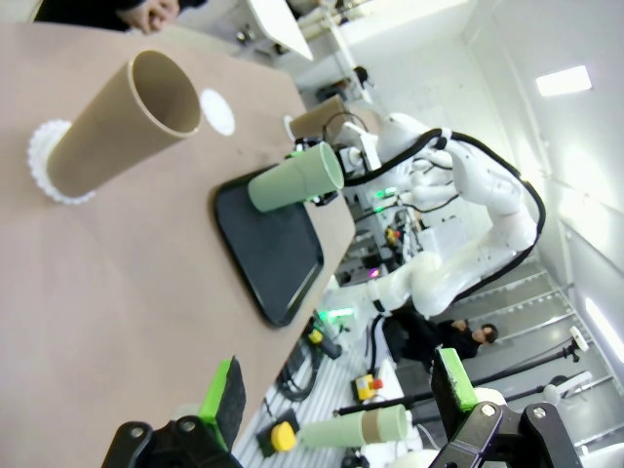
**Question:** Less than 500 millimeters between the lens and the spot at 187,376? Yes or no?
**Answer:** Yes.

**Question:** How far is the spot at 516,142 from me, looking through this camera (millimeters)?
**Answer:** 4123 millimeters.

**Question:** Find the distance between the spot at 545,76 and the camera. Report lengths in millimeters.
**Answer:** 2764 millimeters.

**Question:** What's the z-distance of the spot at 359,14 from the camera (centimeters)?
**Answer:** 343.6 centimeters.

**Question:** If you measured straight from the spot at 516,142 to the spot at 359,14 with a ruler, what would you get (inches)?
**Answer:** 103.8 inches.

